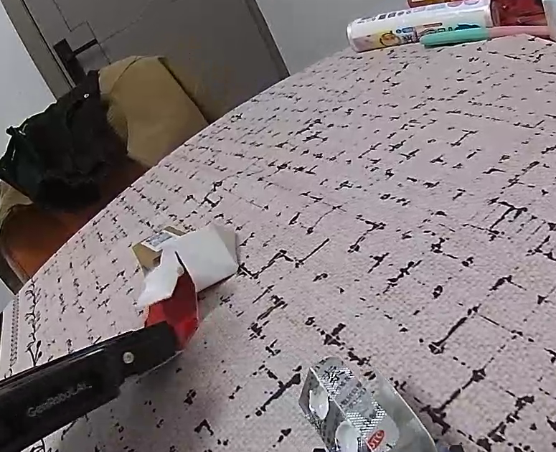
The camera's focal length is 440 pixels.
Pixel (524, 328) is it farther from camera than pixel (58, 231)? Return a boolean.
False
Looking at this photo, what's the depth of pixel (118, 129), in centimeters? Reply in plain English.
Estimated at 80.5 cm.
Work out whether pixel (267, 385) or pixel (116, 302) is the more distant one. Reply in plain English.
Probably pixel (116, 302).
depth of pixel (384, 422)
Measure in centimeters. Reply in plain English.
Looks like 10.5 cm.
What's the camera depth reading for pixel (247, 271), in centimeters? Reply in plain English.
It's 26.1 cm away.
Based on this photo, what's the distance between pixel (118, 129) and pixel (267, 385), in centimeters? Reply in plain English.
That's roughly 74.4 cm.
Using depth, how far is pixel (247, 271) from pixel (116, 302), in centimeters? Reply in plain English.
12.5 cm
